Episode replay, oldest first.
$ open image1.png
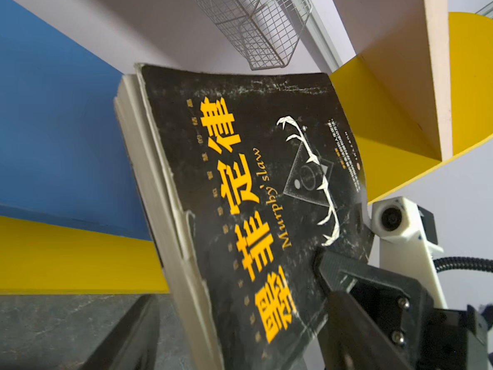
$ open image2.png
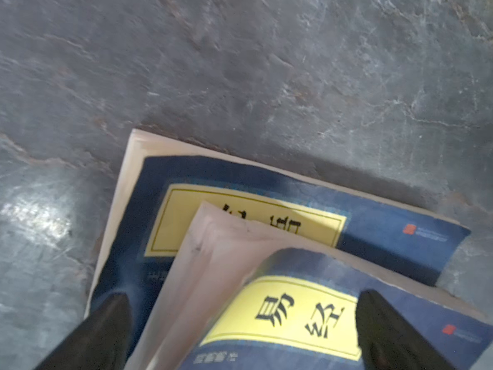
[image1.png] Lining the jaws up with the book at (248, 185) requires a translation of 7 mm to the right and 10 mm up.
